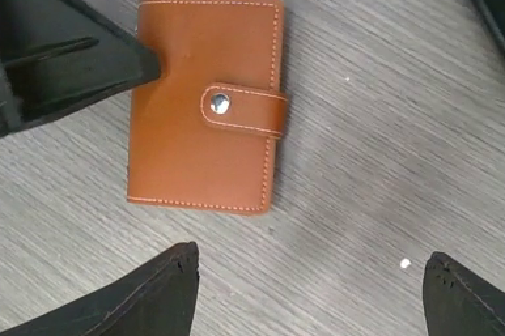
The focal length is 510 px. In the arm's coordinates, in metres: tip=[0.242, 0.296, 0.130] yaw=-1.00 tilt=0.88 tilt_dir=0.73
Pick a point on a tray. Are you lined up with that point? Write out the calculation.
Tray: pixel (486, 4)
Where the gripper would land if lowered vertically: (353, 233)
Gap right in the image: about 0.058 m
Gap up in the image: about 0.098 m
Image right, in the arm's axes = (cos(yaw), sin(yaw)) = (cos(-1.00), sin(-1.00)) = (0.540, -0.841)
Image up, in the arm's axes = (-sin(yaw), cos(yaw)) = (0.841, 0.540)
Move = gap right * image right + gap up * image up = 0.058 * (0.540, -0.841) + 0.098 * (0.841, 0.540) = (0.114, 0.004) m
New position = tip + move = (0.242, 0.296) + (0.114, 0.004) = (0.356, 0.300) m
Distance to move = sqrt(0.114^2 + 0.004^2) = 0.114 m
Lined up (within 0.02 m)? 0.114 >= 0.02, so no
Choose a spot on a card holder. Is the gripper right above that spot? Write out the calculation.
Card holder: pixel (204, 102)
Where the gripper would land if lowered vertically: (353, 233)
Gap right in the image: about -0.069 m
Gap up in the image: about 0.063 m
Image right, in the arm's axes = (cos(yaw), sin(yaw)) = (cos(-1.00), sin(-1.00)) = (0.540, -0.841)
Image up, in the arm's axes = (-sin(yaw), cos(yaw)) = (0.841, 0.540)
Move = gap right * image right + gap up * image up = -0.069 * (0.540, -0.841) + 0.063 * (0.841, 0.540) = (0.016, 0.092) m
New position = tip + move = (0.242, 0.296) + (0.016, 0.092) = (0.258, 0.388) m
Distance to move = sqrt(0.016^2 + 0.092^2) = 0.093 m
Lined up (within 0.02 m)? 0.093 >= 0.02, so no
